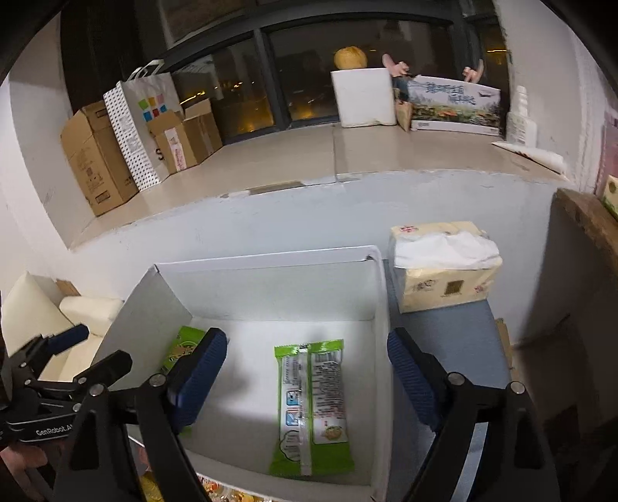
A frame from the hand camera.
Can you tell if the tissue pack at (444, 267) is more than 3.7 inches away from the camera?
Yep.
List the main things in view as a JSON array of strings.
["open white box", "green snack-like packets", "pack of tissues", "cardboard boxes", "paper bag with handles", "window", "window ledge", "white bottle", "black gripper jaws"]
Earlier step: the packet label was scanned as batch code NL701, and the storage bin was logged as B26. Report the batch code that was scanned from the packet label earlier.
The batch code scanned from the packet label was NL701.
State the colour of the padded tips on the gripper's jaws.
The padded tips on the gripper's jaws are dark blue.
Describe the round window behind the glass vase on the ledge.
There is no glass vase on the ledge, and the window behind the ledge has dark-framed panes rather than being a round one.
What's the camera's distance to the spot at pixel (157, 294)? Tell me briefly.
Close to 11.1 inches.
